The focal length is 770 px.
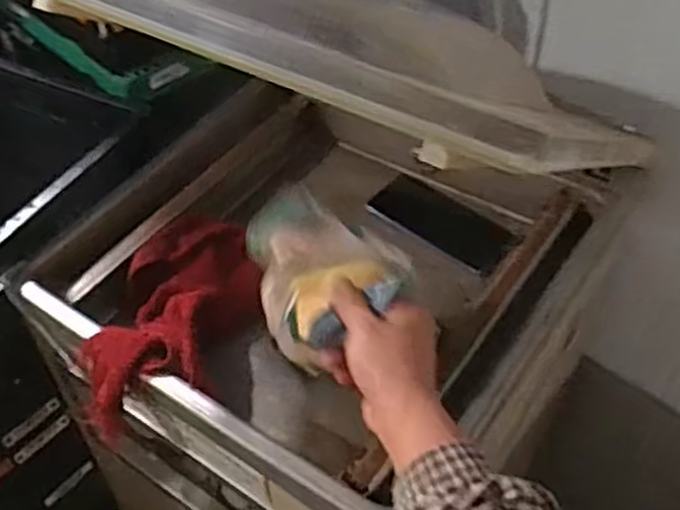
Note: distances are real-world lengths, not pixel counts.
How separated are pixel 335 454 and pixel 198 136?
0.424 metres

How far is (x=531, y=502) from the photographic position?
0.412 meters

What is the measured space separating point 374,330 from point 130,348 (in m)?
0.258

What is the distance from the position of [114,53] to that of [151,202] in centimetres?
19.6

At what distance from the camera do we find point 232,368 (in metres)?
0.753

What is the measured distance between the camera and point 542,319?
27.73 inches

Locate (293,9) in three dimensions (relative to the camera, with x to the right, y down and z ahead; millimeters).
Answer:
(-39, -202, 630)

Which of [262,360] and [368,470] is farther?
[262,360]

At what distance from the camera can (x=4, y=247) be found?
2.434 feet

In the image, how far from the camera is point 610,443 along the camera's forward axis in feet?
3.539

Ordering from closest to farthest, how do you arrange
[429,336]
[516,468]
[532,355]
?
[429,336], [532,355], [516,468]

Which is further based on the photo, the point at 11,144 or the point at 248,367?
the point at 11,144

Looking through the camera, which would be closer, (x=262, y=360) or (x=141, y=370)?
(x=141, y=370)

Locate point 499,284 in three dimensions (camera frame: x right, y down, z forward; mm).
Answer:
(152, 28, 748)

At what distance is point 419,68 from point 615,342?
0.570 meters

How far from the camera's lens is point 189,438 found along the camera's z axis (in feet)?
2.303

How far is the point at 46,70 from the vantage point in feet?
3.779

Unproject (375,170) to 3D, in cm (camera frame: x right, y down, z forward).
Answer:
(4.2, -10.3, 93.9)

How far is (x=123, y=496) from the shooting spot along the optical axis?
1.218 m

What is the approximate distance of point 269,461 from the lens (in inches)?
24.69

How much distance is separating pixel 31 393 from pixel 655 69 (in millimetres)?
796

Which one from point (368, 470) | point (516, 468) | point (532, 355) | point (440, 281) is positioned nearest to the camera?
point (368, 470)
